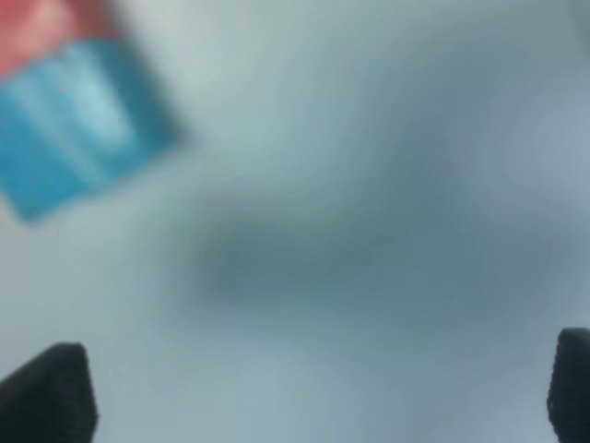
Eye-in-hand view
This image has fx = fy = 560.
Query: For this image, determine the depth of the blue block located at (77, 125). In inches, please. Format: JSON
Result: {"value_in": 7.0}
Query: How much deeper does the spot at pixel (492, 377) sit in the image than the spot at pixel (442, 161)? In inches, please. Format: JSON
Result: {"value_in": 1.2}
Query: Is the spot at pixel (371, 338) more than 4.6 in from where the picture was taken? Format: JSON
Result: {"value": true}
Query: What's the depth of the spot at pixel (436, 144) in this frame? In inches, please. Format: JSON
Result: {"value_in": 7.6}
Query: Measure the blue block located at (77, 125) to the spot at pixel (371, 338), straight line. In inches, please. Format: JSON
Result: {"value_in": 5.0}
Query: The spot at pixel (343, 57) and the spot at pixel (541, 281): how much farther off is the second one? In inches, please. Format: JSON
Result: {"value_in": 1.2}
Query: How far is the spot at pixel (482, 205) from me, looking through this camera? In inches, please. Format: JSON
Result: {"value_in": 7.9}
